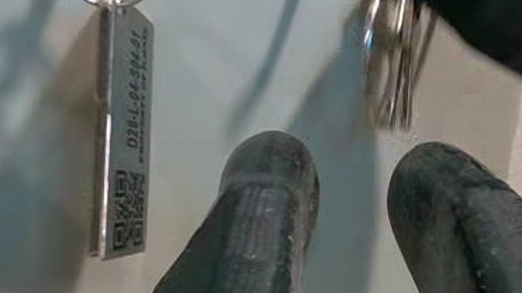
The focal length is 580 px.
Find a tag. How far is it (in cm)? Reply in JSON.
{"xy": [127, 31], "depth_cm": 11.3}
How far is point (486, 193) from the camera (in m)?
0.077
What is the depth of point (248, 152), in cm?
9.8
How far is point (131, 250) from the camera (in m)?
0.110
